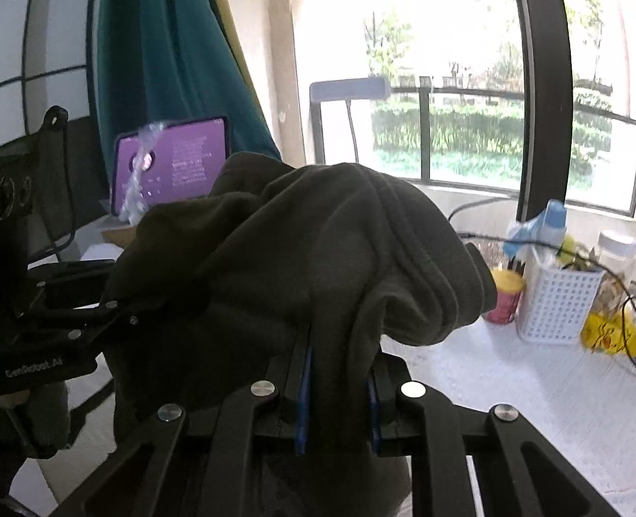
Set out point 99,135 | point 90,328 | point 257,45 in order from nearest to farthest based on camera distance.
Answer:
point 90,328 → point 99,135 → point 257,45

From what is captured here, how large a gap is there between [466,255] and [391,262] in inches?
1.28

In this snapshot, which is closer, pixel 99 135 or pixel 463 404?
pixel 463 404

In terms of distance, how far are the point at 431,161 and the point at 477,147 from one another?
31.4cm

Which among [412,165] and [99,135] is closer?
[99,135]

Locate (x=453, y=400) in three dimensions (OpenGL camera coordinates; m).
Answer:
(0.144, -0.153, -0.278)

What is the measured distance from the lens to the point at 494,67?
1.294 metres

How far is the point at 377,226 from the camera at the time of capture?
0.382ft

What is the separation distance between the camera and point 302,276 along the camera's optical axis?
12.5cm

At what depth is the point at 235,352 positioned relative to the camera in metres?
0.128

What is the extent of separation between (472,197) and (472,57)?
2.880ft

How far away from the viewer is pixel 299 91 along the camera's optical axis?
1760 millimetres

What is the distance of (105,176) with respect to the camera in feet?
1.869

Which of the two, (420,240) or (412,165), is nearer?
(420,240)

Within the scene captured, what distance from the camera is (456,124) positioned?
1577mm

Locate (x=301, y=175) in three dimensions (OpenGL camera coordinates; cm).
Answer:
(-0.8, 3.8, -13.7)

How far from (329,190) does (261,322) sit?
6.4 cm

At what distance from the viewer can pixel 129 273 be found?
0.450 feet

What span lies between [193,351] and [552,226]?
1.303 feet

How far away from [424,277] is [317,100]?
494mm

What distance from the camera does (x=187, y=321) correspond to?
138mm

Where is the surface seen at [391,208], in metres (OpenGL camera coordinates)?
(0.029, 0.020, -0.119)

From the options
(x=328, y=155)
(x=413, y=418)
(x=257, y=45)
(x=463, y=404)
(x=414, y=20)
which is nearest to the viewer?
(x=413, y=418)
